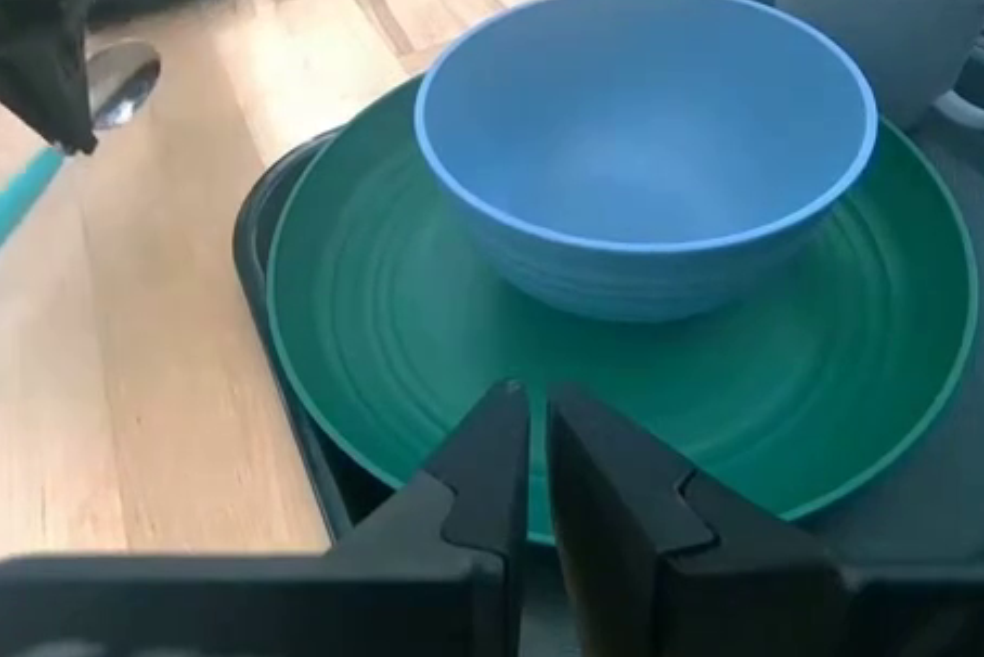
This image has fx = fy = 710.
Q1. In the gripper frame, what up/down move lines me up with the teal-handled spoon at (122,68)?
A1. up by 4.2 centimetres

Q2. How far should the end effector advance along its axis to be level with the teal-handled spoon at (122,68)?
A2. 28.0 centimetres

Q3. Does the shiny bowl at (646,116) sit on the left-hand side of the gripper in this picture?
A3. nope

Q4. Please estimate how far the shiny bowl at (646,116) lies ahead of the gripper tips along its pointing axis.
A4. 20.9 centimetres

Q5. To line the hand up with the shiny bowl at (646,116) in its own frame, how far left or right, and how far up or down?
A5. right by 6.0 centimetres / up by 2.5 centimetres

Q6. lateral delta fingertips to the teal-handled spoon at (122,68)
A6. left by 19.1 centimetres

